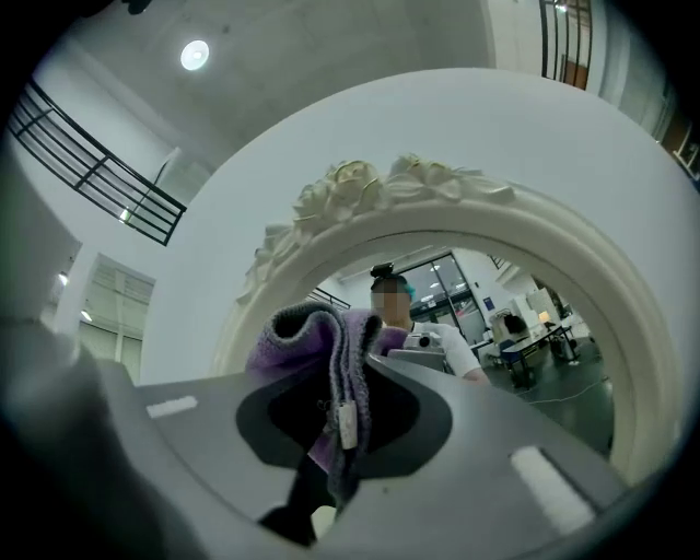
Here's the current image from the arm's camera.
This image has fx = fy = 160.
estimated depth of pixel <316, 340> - 9.6 cm
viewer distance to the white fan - white fan not found
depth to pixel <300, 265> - 17.8 cm
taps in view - 0
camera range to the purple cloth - 9.7 cm
